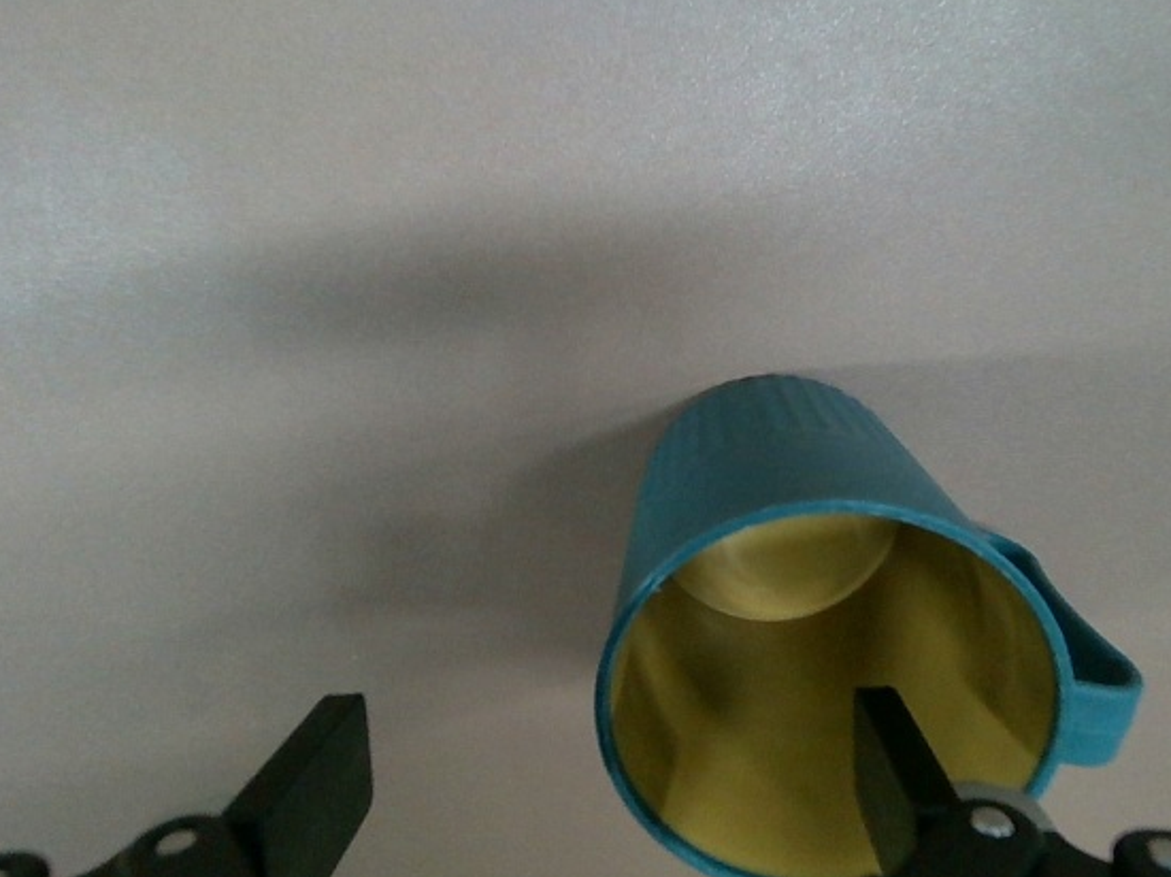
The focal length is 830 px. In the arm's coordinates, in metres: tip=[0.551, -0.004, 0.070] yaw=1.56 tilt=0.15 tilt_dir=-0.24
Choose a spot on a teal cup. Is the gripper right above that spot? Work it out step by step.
Teal cup: pixel (803, 569)
Spot straight below the gripper: (614, 701)
Error right in the image ≈ 0.046 m
Error up in the image ≈ -0.005 m (measured in the arm's xy plane; from this camera angle, the point appears above the landing spot)
Image right, in the arm's axes = (cos(yaw), sin(yaw)) = (cos(1.56), sin(1.56)) = (0.011, 1.000)
Image up, in the arm's axes = (-sin(yaw), cos(yaw)) = (-1.000, 0.011)
Move = error right × image right + error up × image up = 0.046 × (0.011, 1.000) + (-0.005) × (-1.000, 0.011) = (0.006, 0.046) m
Target = tip + move = (0.551, -0.004) + (0.006, 0.046) = (0.557, 0.042) m
Length of the move = √(0.006² + 0.046²) = 0.046 m
Lined up (within 0.02 m)? 0.046 ≥ 0.02, so no
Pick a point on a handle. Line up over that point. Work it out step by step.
Handle: pixel (1106, 690)
Spot straight below the gripper: (614, 701)
Error right in the image ≈ 0.091 m
Error up in the image ≈ 0.010 m
Image right, in the arm's axes = (cos(yaw), sin(yaw)) = (cos(1.56), sin(1.56)) = (0.011, 1.000)
Image up, in the arm's axes = (-sin(yaw), cos(yaw)) = (-1.000, 0.011)
Move = error right × image right + error up × image up = 0.091 × (0.011, 1.000) + 0.010 × (-1.000, 0.011) = (-0.009, 0.091) m
Target = tip + move = (0.551, -0.004) + (-0.009, 0.091) = (0.542, 0.087) m
Length of the move = √((-0.009)² + 0.091²) = 0.091 m
Lined up already (within 0.02 m)? 0.091 ≥ 0.02, so no
